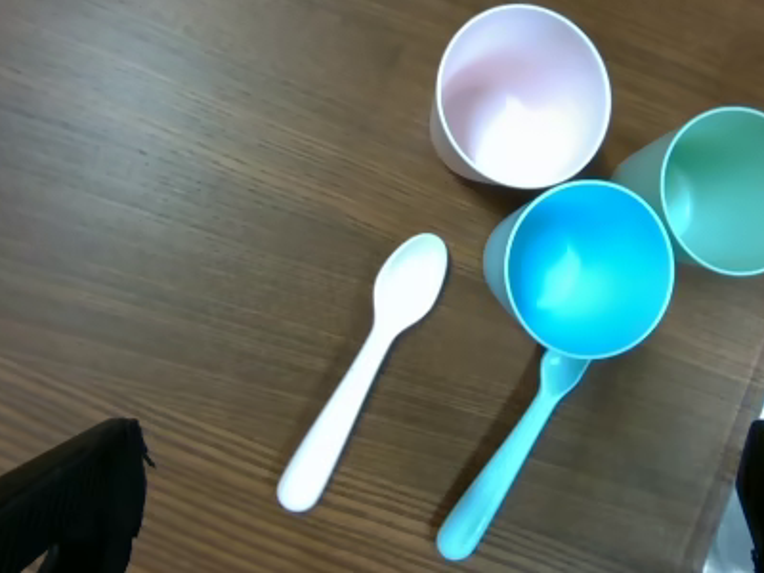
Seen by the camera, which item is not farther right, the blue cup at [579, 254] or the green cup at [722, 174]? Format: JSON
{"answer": "the blue cup"}
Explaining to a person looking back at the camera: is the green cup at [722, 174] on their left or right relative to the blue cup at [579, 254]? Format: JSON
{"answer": "left"}
